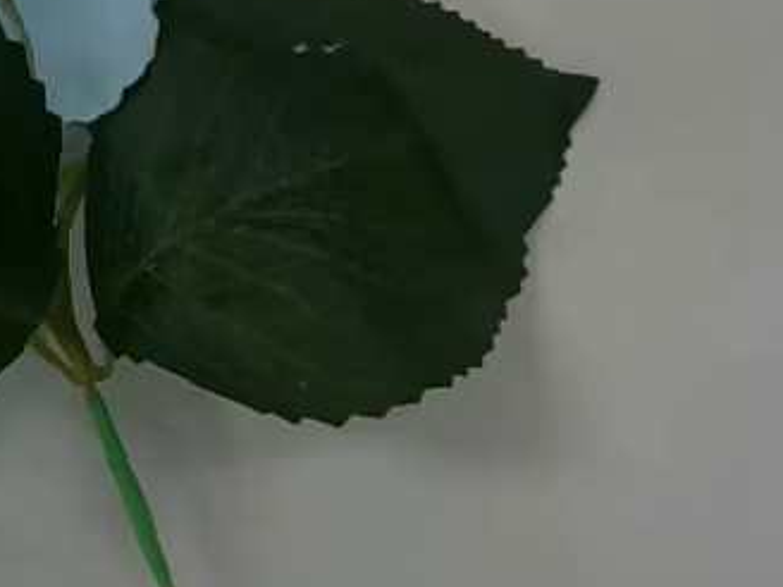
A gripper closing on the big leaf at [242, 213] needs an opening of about 8.1cm.
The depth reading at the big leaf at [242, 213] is 16.0cm.
